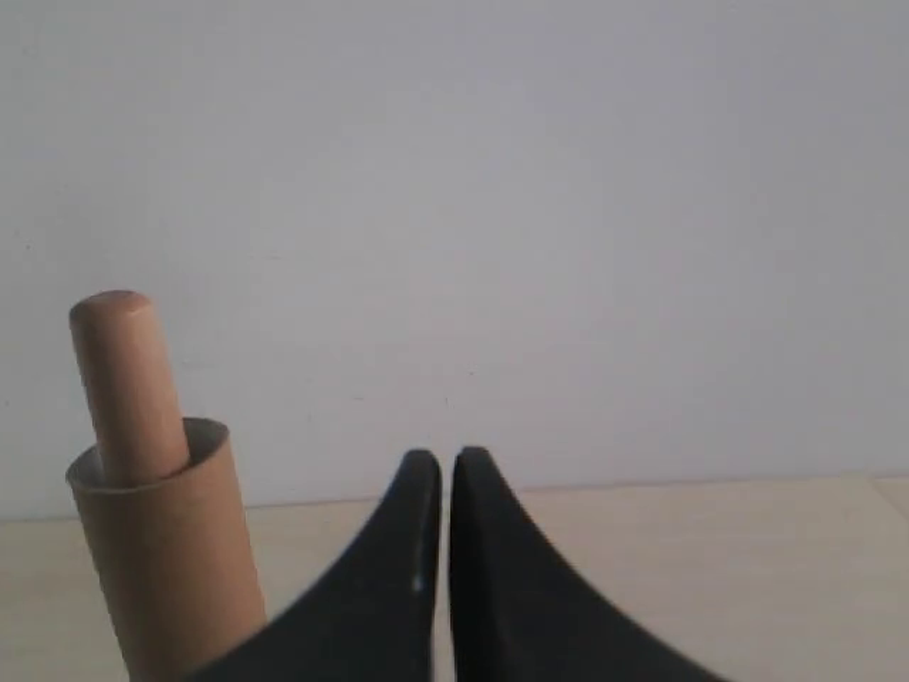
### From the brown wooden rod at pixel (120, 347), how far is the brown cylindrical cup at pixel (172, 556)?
~6.9 cm

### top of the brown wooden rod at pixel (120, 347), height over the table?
~31.4 cm

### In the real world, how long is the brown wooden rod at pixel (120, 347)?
~6.0 cm

